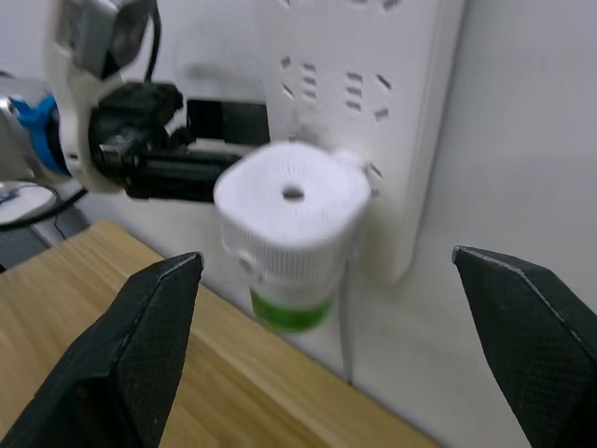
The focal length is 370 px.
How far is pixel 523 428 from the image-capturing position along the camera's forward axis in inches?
2.85

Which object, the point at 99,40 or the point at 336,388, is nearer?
the point at 99,40

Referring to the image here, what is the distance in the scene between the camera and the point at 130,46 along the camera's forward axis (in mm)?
175

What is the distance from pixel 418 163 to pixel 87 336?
0.129 meters

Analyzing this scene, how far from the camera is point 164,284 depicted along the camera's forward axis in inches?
3.09

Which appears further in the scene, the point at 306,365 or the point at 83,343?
the point at 306,365

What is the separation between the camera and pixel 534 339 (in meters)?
0.070

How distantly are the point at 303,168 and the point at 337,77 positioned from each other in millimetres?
39

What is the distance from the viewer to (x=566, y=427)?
6.3 cm

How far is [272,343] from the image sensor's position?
1.331ft

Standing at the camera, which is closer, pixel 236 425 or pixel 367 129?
pixel 367 129

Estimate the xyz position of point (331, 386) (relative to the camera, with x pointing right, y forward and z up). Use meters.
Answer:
(0.032, 0.359, -0.163)

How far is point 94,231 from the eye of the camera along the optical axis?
0.601 m

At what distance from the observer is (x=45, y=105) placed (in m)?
0.198

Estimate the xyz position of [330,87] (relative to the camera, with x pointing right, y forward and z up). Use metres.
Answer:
(0.013, 0.151, 0.055)

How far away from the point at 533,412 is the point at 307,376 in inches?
12.86

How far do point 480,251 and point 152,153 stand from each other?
0.162m
